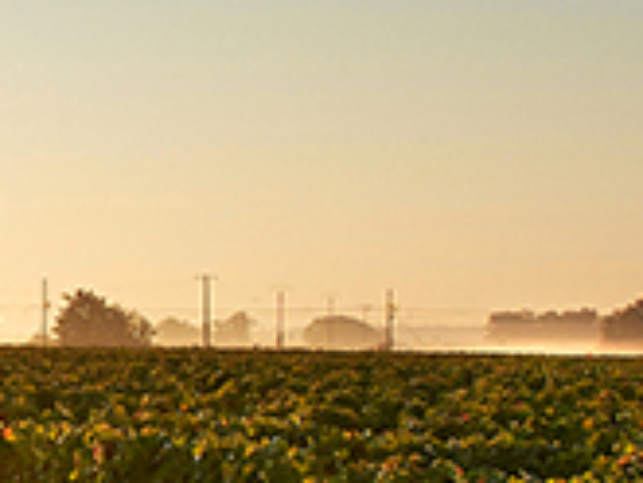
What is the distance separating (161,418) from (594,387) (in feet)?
36.2

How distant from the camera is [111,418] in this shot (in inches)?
732

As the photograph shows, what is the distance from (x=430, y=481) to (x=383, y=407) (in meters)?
7.84

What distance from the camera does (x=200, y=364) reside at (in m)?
42.9

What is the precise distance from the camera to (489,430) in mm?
17632

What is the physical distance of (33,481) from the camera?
57.2ft

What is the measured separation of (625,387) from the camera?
29097 mm

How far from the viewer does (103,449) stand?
16.7 meters

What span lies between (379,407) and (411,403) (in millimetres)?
1421

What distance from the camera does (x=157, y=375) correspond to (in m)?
30.1

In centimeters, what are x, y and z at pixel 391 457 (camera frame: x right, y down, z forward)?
(40, 141, 1472)

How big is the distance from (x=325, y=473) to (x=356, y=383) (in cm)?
1527

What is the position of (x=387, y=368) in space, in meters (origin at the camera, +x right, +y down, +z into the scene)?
(1.01, 2.20, 39.28)

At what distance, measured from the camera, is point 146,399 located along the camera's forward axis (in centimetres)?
2232

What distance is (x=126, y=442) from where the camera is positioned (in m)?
16.4

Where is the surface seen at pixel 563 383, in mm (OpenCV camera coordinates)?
(2934, 1836, 29936)
